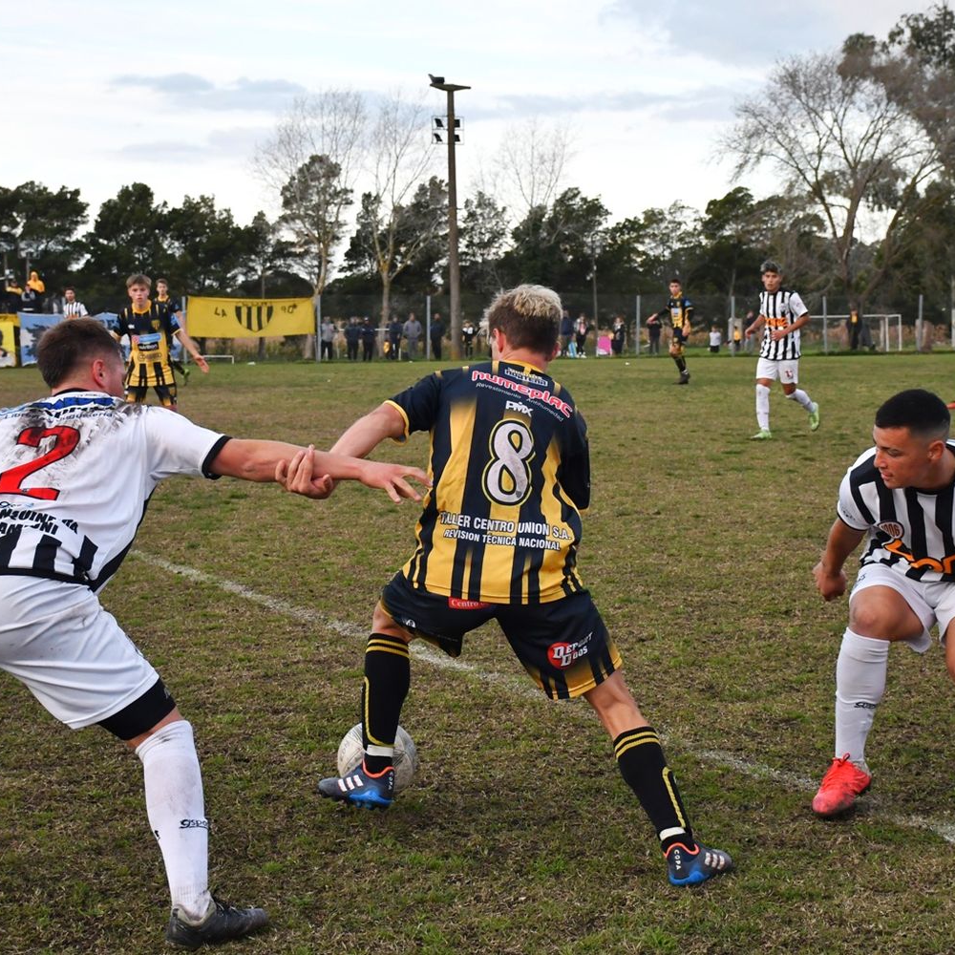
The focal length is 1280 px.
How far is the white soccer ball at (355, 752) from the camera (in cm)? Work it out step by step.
Edge pixels: (335, 758), (417, 758)
Real size ≈ 27.8 cm
Apparent size = 417 - 335 = 82 px
Depth = focal length · real size / apparent size = 1280 · 27.8 / 82 = 434.0 cm
